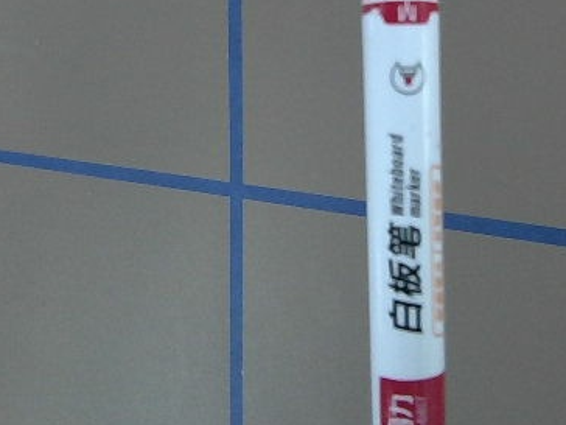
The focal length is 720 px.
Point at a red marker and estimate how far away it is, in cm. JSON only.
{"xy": [400, 248], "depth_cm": 13.5}
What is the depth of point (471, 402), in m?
0.433
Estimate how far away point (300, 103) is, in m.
0.449
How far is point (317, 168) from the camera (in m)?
0.451
